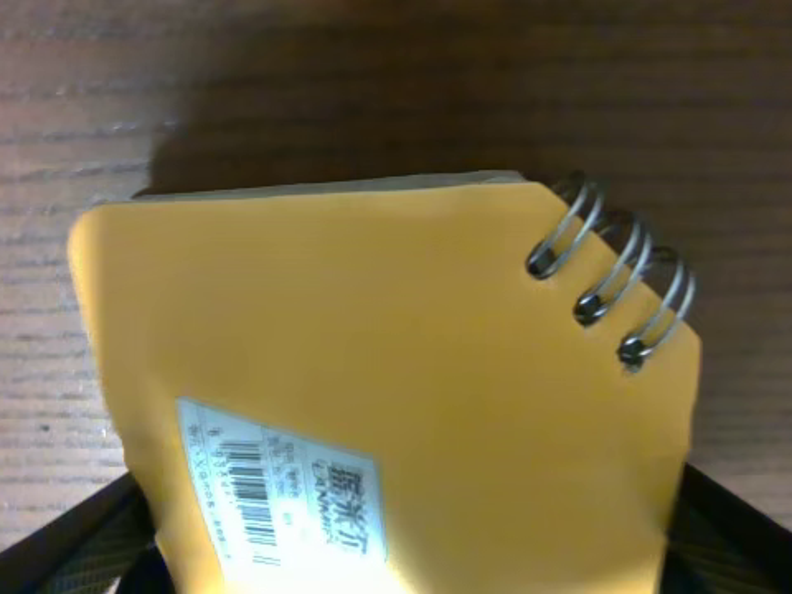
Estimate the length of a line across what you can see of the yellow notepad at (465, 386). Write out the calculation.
Physical size ≈ 7.8 cm
Opposite edges: (102, 385), (694, 387)
Size in the image = √((694 − 102)² + (387 − 385)²) = 592 px
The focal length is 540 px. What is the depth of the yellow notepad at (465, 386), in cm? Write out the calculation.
Distance = focal length × physical size ÷ size in the image = 540 × 7.8 ÷ 592 = 7.1 cm
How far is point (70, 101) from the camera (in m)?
0.073
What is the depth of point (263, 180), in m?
0.078
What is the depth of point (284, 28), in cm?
7.0
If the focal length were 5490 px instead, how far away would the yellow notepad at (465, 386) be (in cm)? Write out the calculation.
Distance = focal length × physical size ÷ size in the image = 5490 × 7.8 ÷ 592 = 72.3 cm
